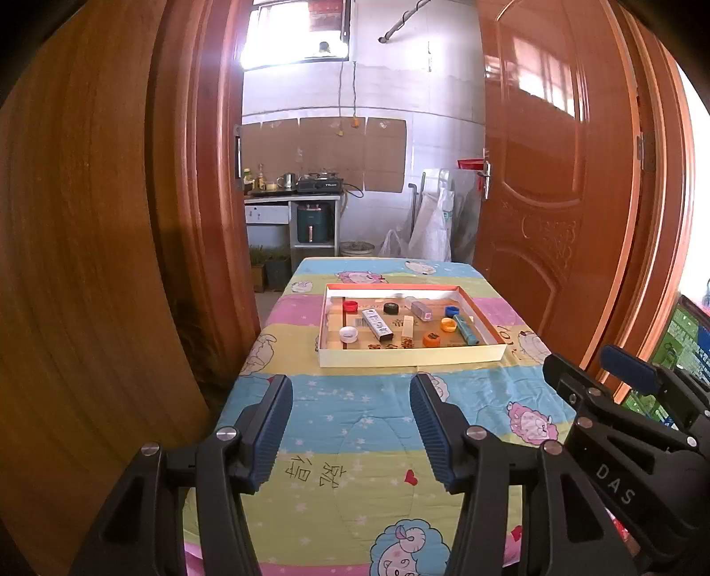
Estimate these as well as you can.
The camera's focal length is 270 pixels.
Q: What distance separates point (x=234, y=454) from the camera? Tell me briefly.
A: Point (x=234, y=454) has a depth from the camera of 3in.
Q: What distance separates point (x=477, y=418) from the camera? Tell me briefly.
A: Point (x=477, y=418) has a depth from the camera of 12in.
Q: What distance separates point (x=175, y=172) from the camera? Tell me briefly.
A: Point (x=175, y=172) has a depth from the camera of 9in.
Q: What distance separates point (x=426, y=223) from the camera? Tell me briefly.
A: Point (x=426, y=223) has a depth from the camera of 64in.
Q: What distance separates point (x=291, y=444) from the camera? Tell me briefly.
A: Point (x=291, y=444) has a depth from the camera of 11in.
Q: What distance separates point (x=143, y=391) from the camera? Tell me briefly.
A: Point (x=143, y=391) has a depth from the camera of 7in.
